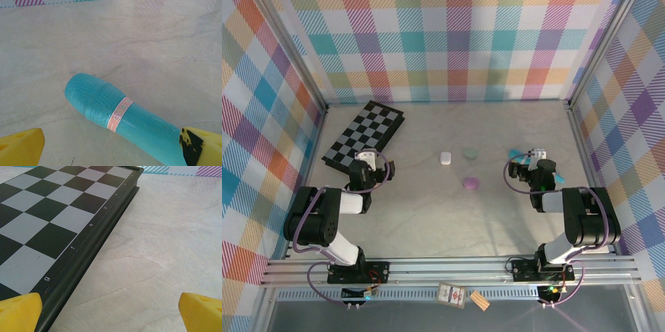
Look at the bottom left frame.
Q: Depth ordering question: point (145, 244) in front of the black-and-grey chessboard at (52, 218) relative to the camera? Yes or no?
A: no
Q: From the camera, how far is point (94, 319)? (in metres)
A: 0.138 metres
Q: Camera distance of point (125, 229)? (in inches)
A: 8.8 inches
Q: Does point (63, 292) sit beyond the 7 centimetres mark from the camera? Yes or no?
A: yes
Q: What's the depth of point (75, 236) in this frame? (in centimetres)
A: 15.1 centimetres
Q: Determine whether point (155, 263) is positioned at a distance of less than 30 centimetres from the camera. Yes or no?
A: yes
